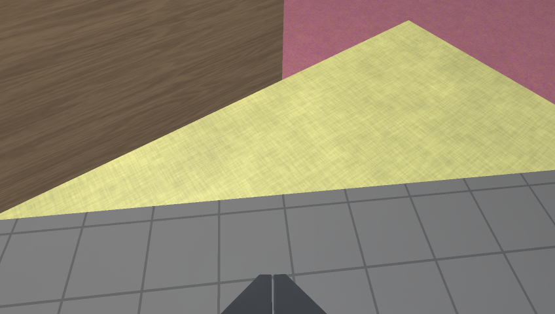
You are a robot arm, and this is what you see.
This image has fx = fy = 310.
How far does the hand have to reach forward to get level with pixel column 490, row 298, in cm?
5.2 cm
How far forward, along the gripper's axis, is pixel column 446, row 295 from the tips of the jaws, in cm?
5.3 cm
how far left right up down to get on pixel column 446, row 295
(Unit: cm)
right: 10.8 cm, then down: 4.0 cm
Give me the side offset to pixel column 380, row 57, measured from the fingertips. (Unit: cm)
right: 11.7 cm
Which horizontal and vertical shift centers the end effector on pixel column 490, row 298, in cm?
right: 13.5 cm, then down: 4.1 cm
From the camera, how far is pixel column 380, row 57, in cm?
33.1 cm
